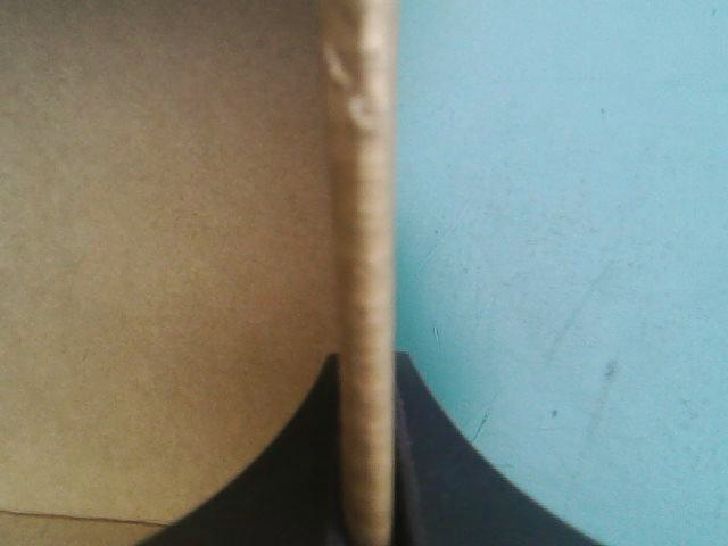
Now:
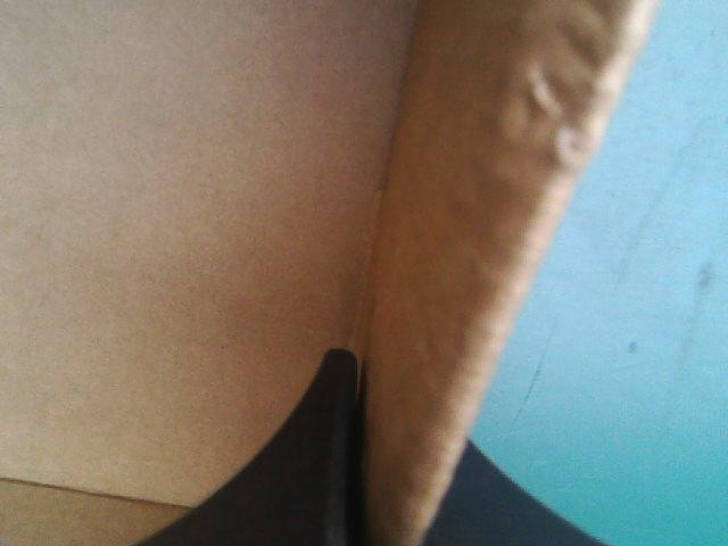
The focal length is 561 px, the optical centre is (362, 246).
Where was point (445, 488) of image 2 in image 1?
on the gripper
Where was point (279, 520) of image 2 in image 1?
on the gripper
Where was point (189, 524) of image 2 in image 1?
on the gripper
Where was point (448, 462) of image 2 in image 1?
on the gripper
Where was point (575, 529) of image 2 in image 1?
on the gripper
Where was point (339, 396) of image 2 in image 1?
on the gripper
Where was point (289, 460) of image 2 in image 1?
on the gripper
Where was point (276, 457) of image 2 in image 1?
on the gripper
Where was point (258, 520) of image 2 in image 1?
on the gripper
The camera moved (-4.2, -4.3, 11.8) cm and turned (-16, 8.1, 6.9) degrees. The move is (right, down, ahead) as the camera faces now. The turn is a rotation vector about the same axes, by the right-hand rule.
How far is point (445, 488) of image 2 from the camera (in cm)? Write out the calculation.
Match in image 1: it moves with the camera, so can't triangulate
Depth by eye ≈ 7.2 cm
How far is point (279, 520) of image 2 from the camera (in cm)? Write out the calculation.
Match in image 1: it moves with the camera, so can't triangulate
Depth by eye ≈ 6.3 cm
